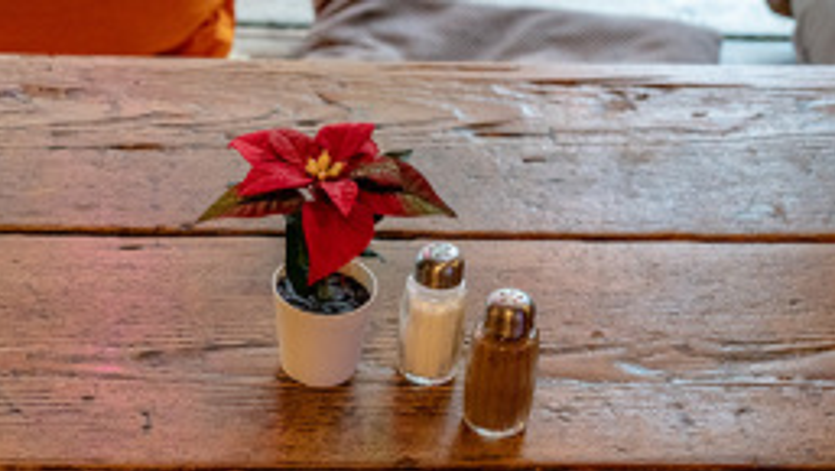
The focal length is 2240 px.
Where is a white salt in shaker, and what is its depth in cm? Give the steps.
Location: (433, 316)
Opposite edges: (427, 381), (443, 245)
Size in the image = √((443 − 427)² + (381 − 245)²) = 137 px
True size ≈ 8.3 cm
Depth = focal length × true size ÷ size in the image = 2240 × 8.3 ÷ 137 = 135.7 cm
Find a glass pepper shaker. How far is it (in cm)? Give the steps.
Location: (501, 365)
Opposite edges: (492, 436), (514, 290)
Size in the image = √((514 − 492)² + (436 − 290)²) = 148 px
True size ≈ 8.7 cm
Depth = focal length × true size ÷ size in the image = 2240 × 8.7 ÷ 148 = 131.7 cm
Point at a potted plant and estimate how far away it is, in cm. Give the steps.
Location: (323, 235)
Opposite edges: (320, 384), (326, 128)
Size in the image = √((326 − 320)² + (384 − 128)²) = 256 px
True size ≈ 14.9 cm
Depth = focal length × true size ÷ size in the image = 2240 × 14.9 ÷ 256 = 130.4 cm
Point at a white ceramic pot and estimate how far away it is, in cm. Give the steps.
Location: (323, 336)
Opposite edges: (294, 378), (365, 267)
Size in the image = √((365 − 294)² + (378 − 267)²) = 132 px
True size ≈ 8.0 cm
Depth = focal length × true size ÷ size in the image = 2240 × 8.0 ÷ 132 = 135.8 cm
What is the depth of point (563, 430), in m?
1.352
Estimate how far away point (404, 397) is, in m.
1.373
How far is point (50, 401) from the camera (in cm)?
135.2
